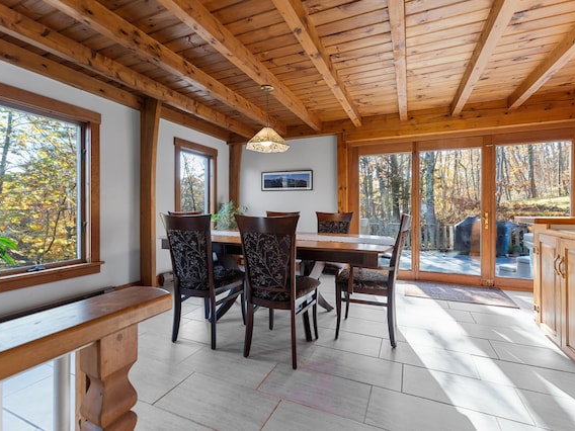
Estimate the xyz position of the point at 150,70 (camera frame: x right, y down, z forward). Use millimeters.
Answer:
(-1418, -1513, 3014)

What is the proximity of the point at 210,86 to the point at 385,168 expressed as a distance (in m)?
2.74

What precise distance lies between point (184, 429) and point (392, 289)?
1602 mm

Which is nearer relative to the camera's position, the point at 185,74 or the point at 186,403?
the point at 186,403

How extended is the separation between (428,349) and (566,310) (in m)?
0.98

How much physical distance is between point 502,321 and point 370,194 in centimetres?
239

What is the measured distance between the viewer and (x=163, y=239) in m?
2.88

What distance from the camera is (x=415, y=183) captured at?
4070mm

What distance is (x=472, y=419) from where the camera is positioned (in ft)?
4.55

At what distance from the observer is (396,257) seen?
7.19 feet

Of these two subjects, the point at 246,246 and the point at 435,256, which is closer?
the point at 246,246

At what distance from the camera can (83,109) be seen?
3122mm

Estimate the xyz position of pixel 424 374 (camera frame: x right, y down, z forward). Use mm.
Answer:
(885, 1024, 1769)

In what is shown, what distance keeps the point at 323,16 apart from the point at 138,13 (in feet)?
4.45

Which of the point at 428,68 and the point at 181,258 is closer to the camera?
the point at 181,258

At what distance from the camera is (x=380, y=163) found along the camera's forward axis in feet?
14.3

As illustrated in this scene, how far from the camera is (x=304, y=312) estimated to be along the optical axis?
2.12 metres

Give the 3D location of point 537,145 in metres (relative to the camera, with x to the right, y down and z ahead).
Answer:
(3.26, -0.92, 3.52)

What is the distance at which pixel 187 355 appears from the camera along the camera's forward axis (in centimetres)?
208

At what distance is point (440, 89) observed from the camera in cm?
324

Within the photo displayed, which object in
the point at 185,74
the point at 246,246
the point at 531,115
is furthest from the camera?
the point at 531,115

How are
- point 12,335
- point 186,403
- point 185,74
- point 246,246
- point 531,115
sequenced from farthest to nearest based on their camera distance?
point 531,115 > point 185,74 > point 246,246 > point 186,403 > point 12,335

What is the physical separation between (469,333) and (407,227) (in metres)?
1.10
